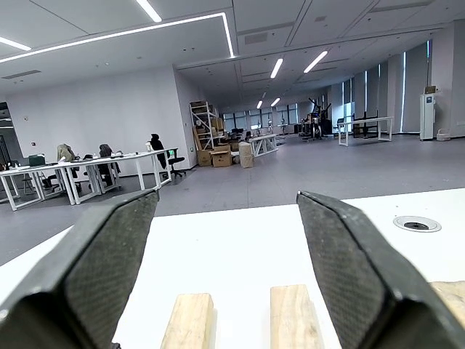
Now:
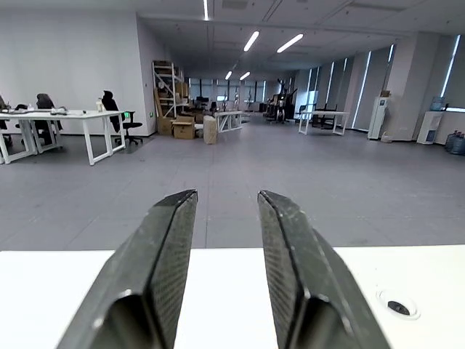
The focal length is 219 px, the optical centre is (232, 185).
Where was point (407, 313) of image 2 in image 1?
[426, 228]
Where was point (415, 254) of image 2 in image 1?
[447, 193]
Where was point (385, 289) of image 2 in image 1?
[404, 216]
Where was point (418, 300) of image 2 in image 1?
[444, 221]
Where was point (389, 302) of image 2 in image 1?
[407, 223]
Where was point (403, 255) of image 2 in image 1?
[432, 195]
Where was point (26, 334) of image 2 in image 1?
hidden
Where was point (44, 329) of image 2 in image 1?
hidden
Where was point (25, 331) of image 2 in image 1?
hidden
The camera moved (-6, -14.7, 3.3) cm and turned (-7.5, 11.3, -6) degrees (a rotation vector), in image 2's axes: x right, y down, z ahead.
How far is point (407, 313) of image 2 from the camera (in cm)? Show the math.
Match in image 1: (426, 228)
Lens distortion: small
Corrected for the turn = (426, 228) rotated by (7.5, -11.3, 6) degrees = (354, 210)
Shift in y = 210 - 313 = -103 px
Pixels from centre = 210 - 185 = 25 px
Depth = (focal length * move down - pixels from centre * move ahead) / shift = (219 * (-14.7) - 25 * 3.3) / (-103) = (-3219.3 - 82.5) / (-103) = -3301.8 / (-103) = 32.1 cm
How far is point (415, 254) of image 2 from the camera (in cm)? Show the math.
Match in image 1: (447, 193)
Lens distortion: small
Corrected for the turn = (447, 193) rotated by (7.5, -11.3, 6) degrees = (375, 182)
Shift in y = 182 - 254 = -72 px
Pixels from centre = 182 - 185 = -3 px
Depth = (focal length * move down - pixels from centre * move ahead) / shift = (219 * (-14.7) - (-3) * 3.3) / (-72) = (-3219.3 - (-9.9)) / (-72) = -3209.4 / (-72) = 44.6 cm
